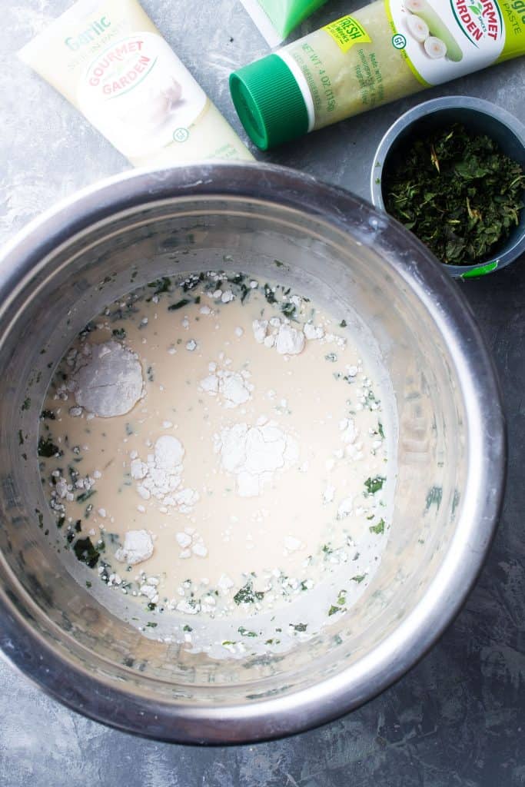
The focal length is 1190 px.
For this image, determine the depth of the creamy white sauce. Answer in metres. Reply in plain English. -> It's roughly 0.567 m from the lens.
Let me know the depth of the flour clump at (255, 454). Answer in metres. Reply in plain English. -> 0.567 m or so.
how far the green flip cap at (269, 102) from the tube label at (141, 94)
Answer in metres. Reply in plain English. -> Approximately 0.060 m.
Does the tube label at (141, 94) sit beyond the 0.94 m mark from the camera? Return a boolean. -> False
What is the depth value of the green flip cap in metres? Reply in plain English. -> About 0.554 m.
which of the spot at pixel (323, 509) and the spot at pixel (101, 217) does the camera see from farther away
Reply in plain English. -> The spot at pixel (323, 509) is further.
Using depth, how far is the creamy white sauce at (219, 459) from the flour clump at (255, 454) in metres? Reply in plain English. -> Looks like 0.017 m.
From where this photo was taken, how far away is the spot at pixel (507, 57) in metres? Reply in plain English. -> Depth: 0.579 m.
